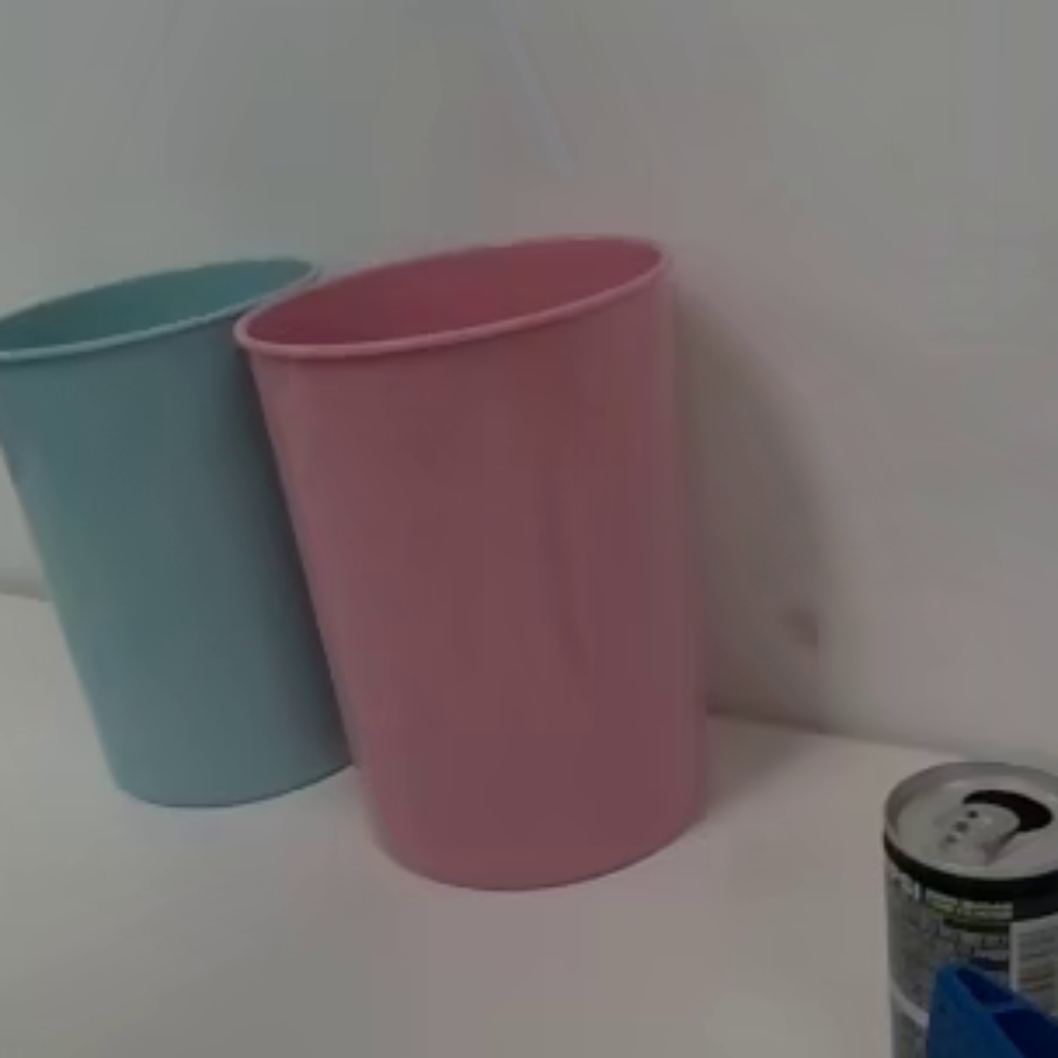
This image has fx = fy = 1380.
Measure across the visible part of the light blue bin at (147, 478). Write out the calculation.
Real span ≈ 26.3 cm
Edges: (134, 279), (182, 806)
Span in the image = √((182 - 134)² + (806 - 279)²) = 529 px
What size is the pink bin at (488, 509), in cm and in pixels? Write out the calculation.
Real span ≈ 26.6 cm
Edges: (447, 256), (521, 885)
Span in the image = √((521 - 447)² + (885 - 256)²) = 633 px
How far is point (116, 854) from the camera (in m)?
0.615
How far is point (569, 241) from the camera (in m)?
0.559
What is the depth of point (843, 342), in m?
0.528
